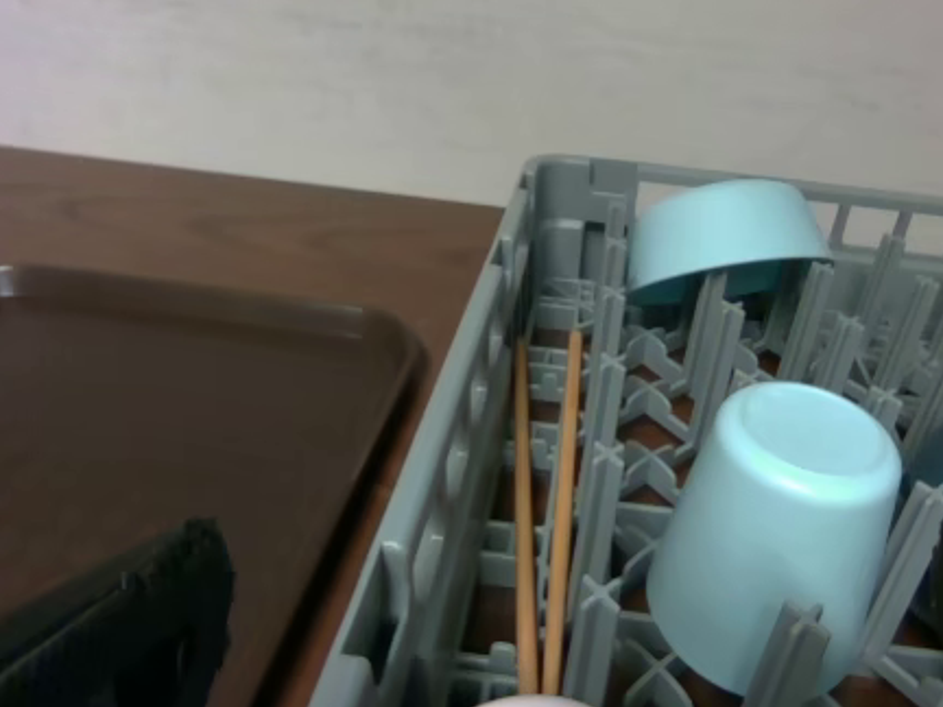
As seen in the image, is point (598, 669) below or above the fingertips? Below.
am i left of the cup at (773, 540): Yes.
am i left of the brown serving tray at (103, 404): No.
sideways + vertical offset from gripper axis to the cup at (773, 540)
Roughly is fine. 6 cm to the right, then 7 cm down.
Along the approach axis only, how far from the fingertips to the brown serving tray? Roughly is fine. 23 cm.
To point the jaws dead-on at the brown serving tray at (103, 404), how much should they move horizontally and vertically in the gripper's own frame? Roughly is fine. 24 cm to the left, then 12 cm down.
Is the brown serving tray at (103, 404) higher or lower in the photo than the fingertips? Higher.
